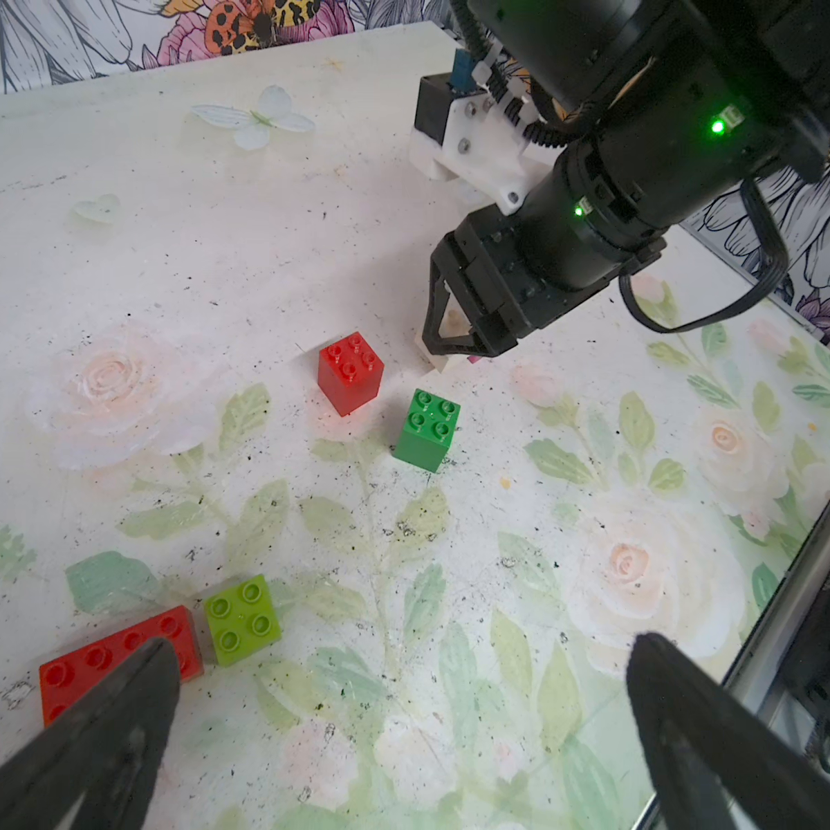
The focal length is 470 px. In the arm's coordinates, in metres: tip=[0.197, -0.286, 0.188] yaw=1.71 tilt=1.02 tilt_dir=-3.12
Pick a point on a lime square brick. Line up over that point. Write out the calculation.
Lime square brick: pixel (241, 618)
Going straight down, the gripper lands at: (350, 686)
Gap right in the picture ≈ -0.058 m
Gap up in the picture ≈ 0.028 m
Picture right, in the arm's axes = (cos(yaw), sin(yaw)) = (cos(1.71), sin(1.71)) = (-0.139, 0.990)
Picture up, in the arm's axes = (-sin(yaw), cos(yaw)) = (-0.990, -0.139)
Move = gap right * picture right + gap up * picture up = -0.058 * (-0.139, 0.990) + 0.028 * (-0.990, -0.139) = (-0.020, -0.061) m
Goal = tip + move = (0.197, -0.286) + (-0.020, -0.061) = (0.177, -0.347) m
Length of the move = sqrt((-0.020)^2 + (-0.061)^2) = 0.064 m
Already lined up (within 0.02 m)? 0.064 >= 0.02, so no
